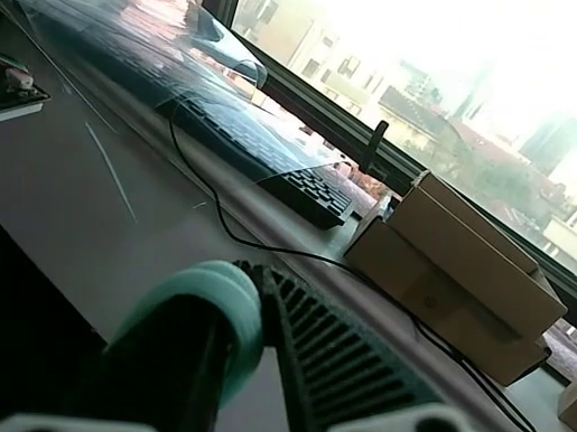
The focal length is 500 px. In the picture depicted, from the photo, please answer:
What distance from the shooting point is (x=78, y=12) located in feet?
1.619

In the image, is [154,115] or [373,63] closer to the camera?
[154,115]

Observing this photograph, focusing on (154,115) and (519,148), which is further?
(519,148)

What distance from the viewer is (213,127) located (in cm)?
48.9

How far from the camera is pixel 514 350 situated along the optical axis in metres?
0.419

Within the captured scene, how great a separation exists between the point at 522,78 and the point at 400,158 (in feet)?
0.634

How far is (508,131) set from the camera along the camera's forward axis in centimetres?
70.0

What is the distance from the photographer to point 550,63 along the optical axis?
661 mm

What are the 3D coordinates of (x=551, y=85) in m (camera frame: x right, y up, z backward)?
(0.350, 0.174, -0.666)

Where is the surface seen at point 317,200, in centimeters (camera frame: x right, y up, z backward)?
(2.8, 1.4, -47.7)

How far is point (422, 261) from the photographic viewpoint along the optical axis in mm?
424

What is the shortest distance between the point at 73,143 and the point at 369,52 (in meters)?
0.449

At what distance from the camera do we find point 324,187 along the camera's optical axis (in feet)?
1.688

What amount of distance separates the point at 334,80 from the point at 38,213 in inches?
18.43

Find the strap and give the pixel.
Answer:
(243, 324)

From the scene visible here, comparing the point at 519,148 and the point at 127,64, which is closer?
the point at 127,64

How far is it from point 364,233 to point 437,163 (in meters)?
0.364

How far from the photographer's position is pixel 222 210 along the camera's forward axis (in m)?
0.494
